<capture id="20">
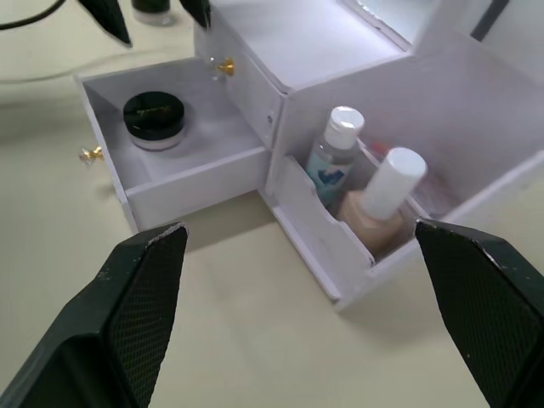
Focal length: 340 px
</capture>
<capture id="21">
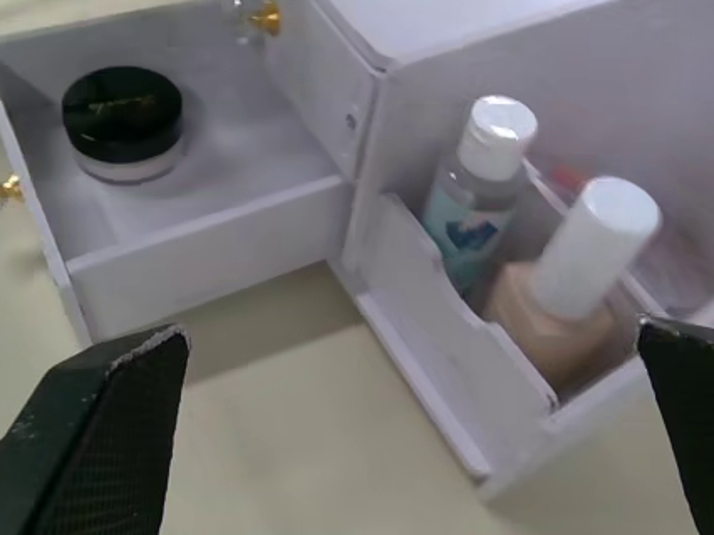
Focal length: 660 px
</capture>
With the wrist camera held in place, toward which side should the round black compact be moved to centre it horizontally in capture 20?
right
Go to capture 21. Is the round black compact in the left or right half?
left
